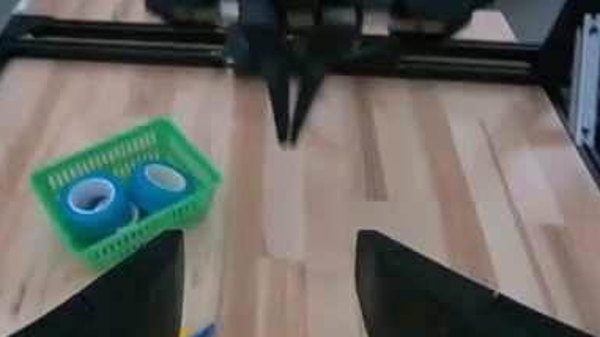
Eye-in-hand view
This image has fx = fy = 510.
Query: Say the depth of the green bin seen at (x=191, y=196).
Result: 46.3 centimeters
Query: Compare the depth of the surface at (x=473, y=137) and the surface at (x=533, y=19). Which is farther?
Result: the surface at (x=533, y=19)
Query: For this image, determine the depth of the surface at (x=19, y=125).
Result: 56.9 centimeters
Query: Need depth of the surface at (x=87, y=144) from the camera.
Result: 56.0 centimeters
Query: From this vantage point, how far off is the surface at (x=522, y=162)?
Result: 61.5 centimeters
Query: How far from the camera would you say the surface at (x=315, y=222) is?
Result: 52.3 centimeters
Query: Range to the surface at (x=577, y=134)?
Result: 65.1 centimeters
